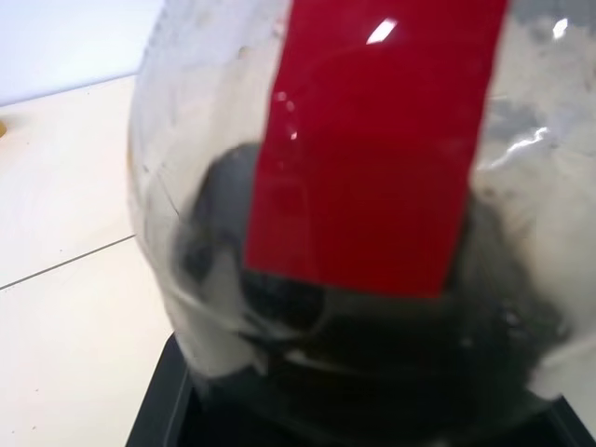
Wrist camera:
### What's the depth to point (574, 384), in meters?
About 0.153 m.

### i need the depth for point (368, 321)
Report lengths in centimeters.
About 9.9 cm.

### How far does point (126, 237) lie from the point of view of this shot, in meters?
About 0.248 m.

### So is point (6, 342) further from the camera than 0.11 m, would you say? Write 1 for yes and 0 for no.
1

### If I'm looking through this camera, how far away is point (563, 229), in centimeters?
About 12.9 cm.

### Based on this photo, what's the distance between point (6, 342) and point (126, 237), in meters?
About 0.087 m.

